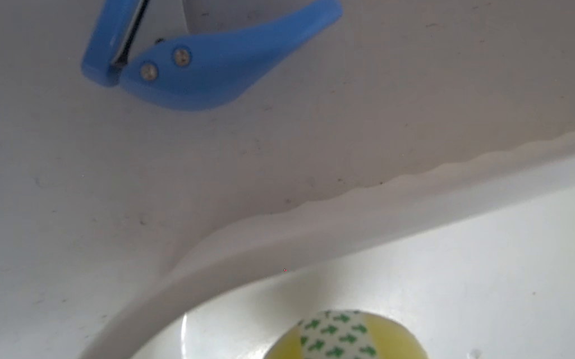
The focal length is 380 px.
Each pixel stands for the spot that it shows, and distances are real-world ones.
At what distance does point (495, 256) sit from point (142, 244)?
0.412 feet

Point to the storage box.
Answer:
[114,347]

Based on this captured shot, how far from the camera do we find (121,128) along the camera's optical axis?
11.6 cm

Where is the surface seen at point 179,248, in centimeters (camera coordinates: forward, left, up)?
(12.4, 3.5, -2.1)

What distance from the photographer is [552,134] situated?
0.455 feet

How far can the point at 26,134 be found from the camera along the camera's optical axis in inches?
4.42

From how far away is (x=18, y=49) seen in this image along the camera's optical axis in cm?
10.9

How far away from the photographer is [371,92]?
0.415 ft

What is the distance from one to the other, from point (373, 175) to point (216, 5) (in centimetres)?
7.2

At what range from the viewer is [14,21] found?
0.355ft

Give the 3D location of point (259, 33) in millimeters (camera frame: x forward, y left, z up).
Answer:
(97, 7, 35)

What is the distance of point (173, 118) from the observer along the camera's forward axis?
11.8 centimetres

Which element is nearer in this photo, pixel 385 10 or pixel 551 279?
pixel 385 10

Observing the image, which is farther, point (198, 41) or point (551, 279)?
point (551, 279)

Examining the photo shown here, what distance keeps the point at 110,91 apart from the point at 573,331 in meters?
0.190

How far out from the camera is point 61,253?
118 mm

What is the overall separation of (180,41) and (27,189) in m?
0.066

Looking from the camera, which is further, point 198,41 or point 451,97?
point 451,97
